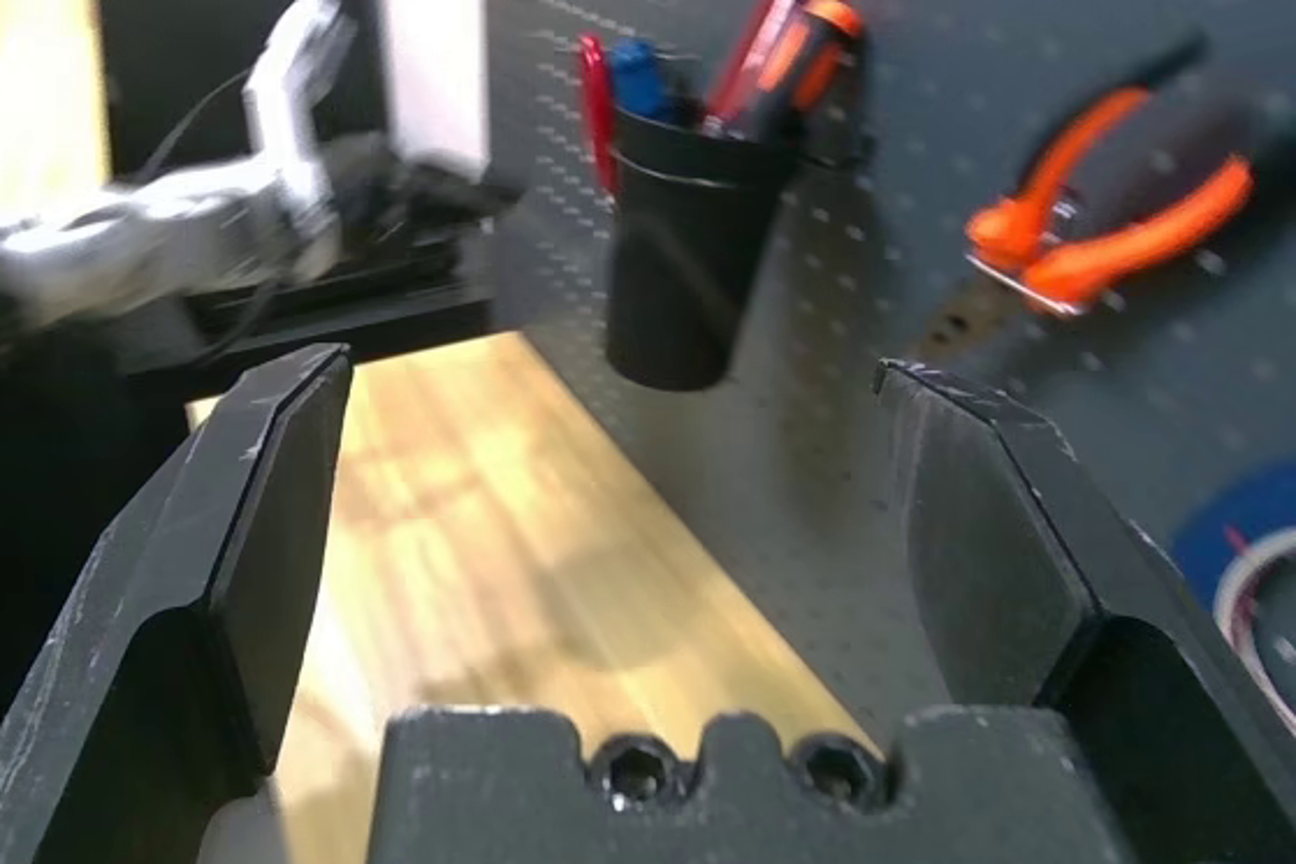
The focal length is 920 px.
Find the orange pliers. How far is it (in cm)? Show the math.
Pixel: (1174, 204)
Edges: (926, 346), (1228, 100)
Apparent size = sqrt((1228 - 926)^2 + (346 - 100)^2) = 390 px
Real size ≈ 12.0 cm
Depth = focal length * real size / apparent size = 920 * 12.0 / 390 = 28.3 cm
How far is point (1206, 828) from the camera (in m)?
0.069
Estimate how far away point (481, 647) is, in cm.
53.3
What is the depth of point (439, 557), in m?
0.597
